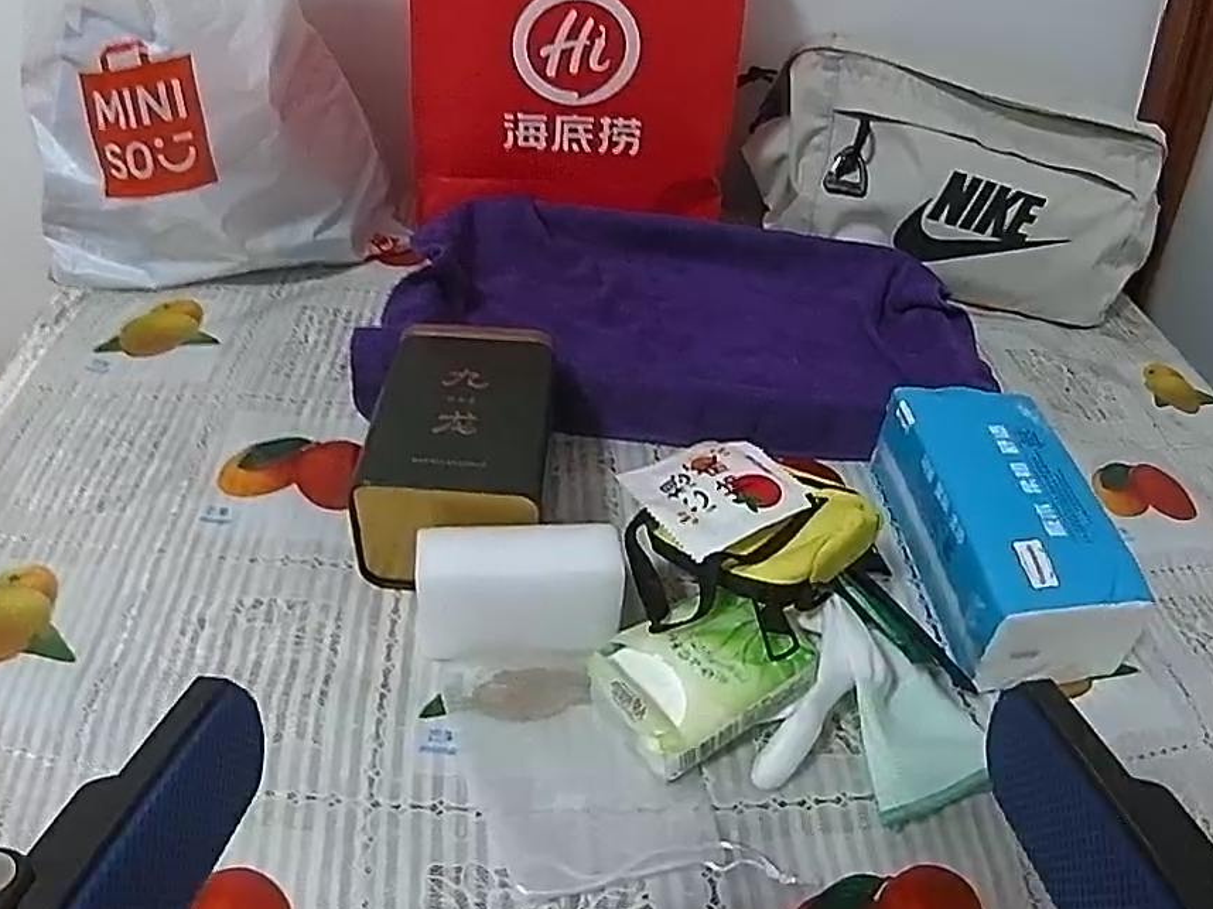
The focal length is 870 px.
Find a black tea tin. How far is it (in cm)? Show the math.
Position in the image: (457, 453)
Opposite edges: (361, 450), (546, 471)
Span in the image = sqrt((546 - 361)**2 + (471 - 450)**2) = 186 px
Actual span ~ 7.9 cm
Depth = focal length * actual span / span in the image = 870 * 7.9 / 186 = 37.0 cm
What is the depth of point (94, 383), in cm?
46.0
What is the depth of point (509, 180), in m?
0.604
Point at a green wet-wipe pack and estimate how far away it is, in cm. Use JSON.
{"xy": [701, 684], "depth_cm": 31.0}
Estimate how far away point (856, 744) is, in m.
0.328
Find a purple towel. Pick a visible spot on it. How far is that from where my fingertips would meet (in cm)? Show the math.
Where the fingertips would meet: at (626, 664), depth ~ 13.1 cm
Purple towel: at (670, 318), depth ~ 56.6 cm
Forward = object depth - fingertip depth = 56.6 - 13.1 = 43.5 cm
Right of the fingertips ~ 2.9 cm
Down from the fingertips ~ -11.3 cm
Total distance = sqrt(forward**2 + right**2 + down**2) = sqrt(43.5**2 + 2.9**2 + (-11.3)**2) = 45.0 cm
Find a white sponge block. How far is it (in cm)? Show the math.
Position in the image: (518, 604)
Opposite edges: (416, 596), (622, 596)
Span in the image = 622 - 416 = 206 px
Actual span ~ 7.9 cm
Depth = focal length * actual span / span in the image = 870 * 7.9 / 206 = 33.4 cm
